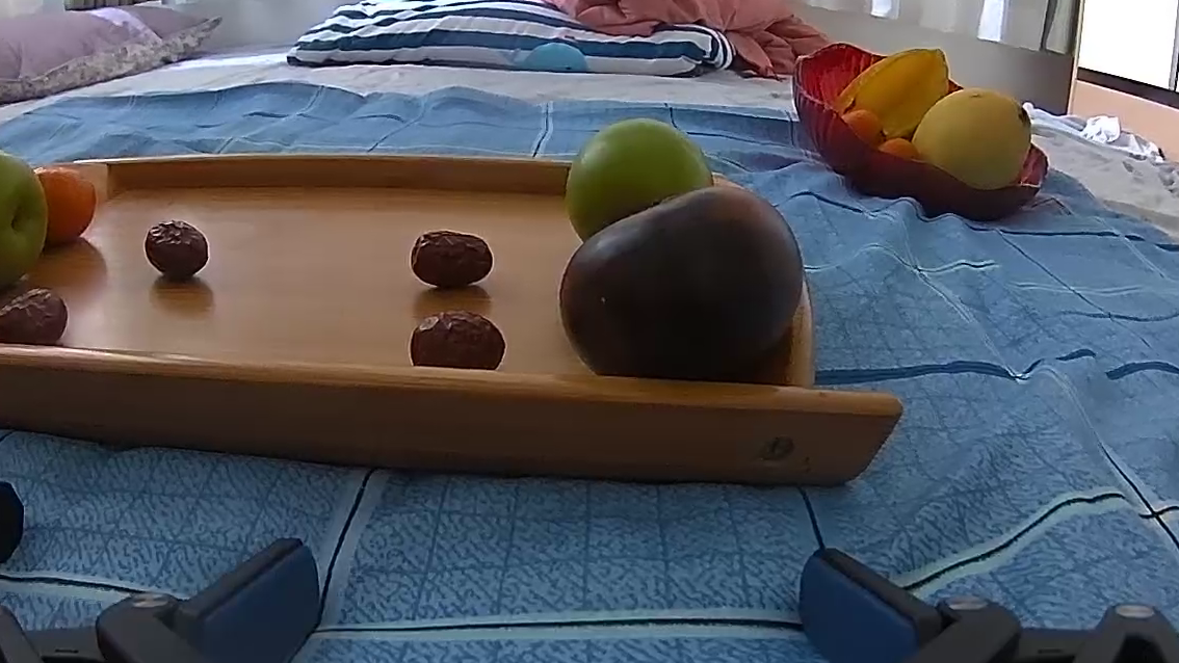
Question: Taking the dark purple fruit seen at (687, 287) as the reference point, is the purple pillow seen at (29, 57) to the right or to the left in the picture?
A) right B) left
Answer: B

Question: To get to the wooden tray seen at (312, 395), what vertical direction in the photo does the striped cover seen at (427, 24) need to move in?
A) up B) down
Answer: B

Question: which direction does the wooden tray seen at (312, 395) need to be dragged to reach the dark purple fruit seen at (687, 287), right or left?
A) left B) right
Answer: B

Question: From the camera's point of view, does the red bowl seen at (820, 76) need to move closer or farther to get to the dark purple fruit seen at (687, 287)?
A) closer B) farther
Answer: A

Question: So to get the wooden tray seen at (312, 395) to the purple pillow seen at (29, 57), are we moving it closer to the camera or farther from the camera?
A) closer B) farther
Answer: B

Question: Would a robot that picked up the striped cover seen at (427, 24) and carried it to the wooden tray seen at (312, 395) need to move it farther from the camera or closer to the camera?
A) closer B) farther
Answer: A

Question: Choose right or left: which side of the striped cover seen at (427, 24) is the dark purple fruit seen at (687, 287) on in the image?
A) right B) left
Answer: A

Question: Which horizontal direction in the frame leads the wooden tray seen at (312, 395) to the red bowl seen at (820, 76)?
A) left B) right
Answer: B

